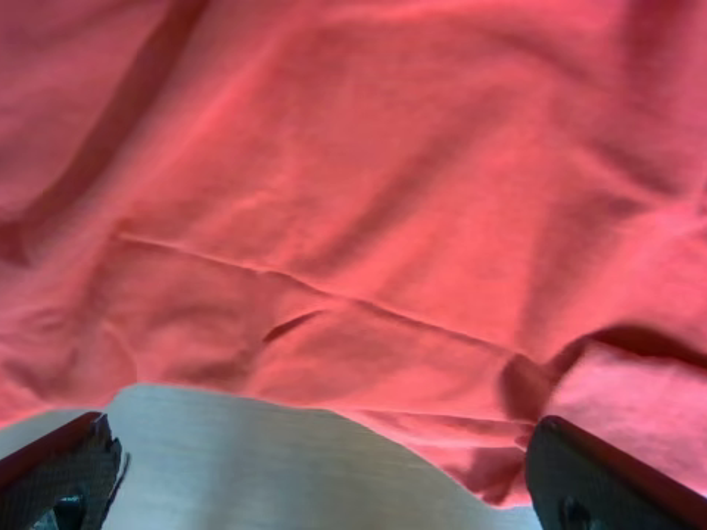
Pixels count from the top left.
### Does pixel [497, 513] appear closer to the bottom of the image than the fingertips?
Yes.

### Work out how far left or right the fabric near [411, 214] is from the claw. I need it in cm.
Should be 3.2 cm to the right.

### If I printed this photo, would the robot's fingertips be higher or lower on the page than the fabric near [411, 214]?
In the photo, the robot's fingertips appear lower than the fabric near [411, 214].

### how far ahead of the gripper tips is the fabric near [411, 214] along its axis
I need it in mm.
94 mm from the fingertips.

